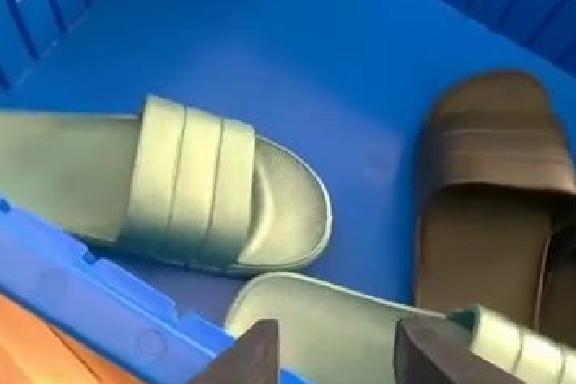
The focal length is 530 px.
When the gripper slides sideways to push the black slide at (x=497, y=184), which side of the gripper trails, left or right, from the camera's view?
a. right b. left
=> b
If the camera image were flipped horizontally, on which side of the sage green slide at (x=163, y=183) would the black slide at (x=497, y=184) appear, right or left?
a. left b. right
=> a
